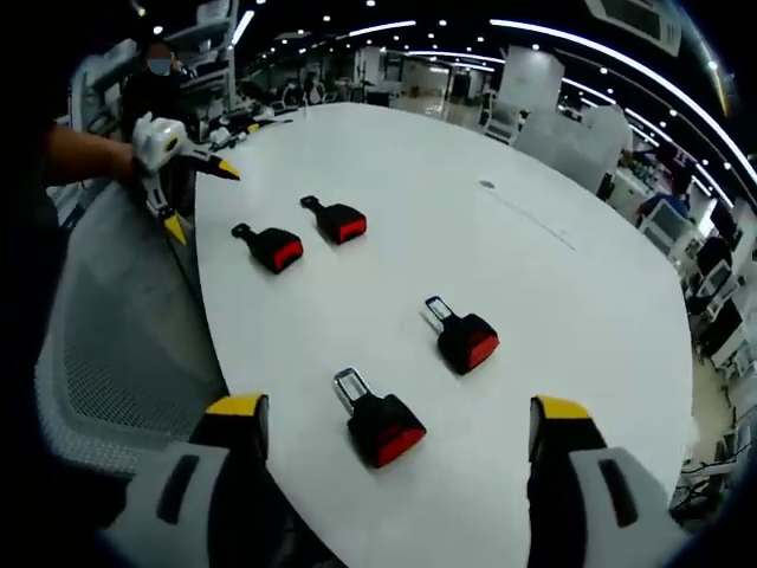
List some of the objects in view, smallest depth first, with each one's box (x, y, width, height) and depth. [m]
black red seat belt buckle: [334, 368, 93, 101], 0.162 m
black red seat belt buckle: [425, 296, 74, 79], 0.216 m
black red seat belt buckle: [232, 222, 72, 53], 0.273 m
black red seat belt buckle: [300, 195, 67, 49], 0.318 m
white office chair: [484, 101, 36, 42], 2.260 m

